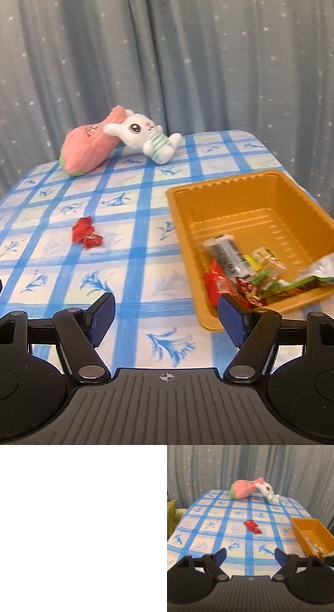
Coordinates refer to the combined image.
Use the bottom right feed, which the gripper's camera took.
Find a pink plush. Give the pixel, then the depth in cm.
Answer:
(244, 488), 55.9 cm

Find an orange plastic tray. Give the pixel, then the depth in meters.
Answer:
(316, 533), 0.433 meters

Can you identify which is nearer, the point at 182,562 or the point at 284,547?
the point at 182,562

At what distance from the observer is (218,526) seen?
402 millimetres

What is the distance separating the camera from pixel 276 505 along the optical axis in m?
0.63

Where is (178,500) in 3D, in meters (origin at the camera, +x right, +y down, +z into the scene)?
(-0.814, -0.309, 0.841)

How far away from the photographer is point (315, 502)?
0.95 m

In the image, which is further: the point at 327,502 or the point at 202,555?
the point at 327,502

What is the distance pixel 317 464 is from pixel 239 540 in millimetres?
965

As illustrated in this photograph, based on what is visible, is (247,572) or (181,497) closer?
(247,572)

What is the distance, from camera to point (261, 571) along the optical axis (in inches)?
10.63

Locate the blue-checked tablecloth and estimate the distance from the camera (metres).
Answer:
[222,535], 0.366 metres

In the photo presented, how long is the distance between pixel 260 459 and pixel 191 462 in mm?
604

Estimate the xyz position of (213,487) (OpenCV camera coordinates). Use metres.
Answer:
(-0.342, -0.371, 0.779)

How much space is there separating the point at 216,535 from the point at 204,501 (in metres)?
0.32

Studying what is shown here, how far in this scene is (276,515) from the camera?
52.3 centimetres

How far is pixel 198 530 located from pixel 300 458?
97.0cm

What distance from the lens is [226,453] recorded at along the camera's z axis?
1.970ft

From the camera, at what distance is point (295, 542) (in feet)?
1.25

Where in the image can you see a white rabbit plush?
(269, 493)

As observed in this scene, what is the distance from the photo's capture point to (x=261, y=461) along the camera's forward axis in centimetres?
61.5
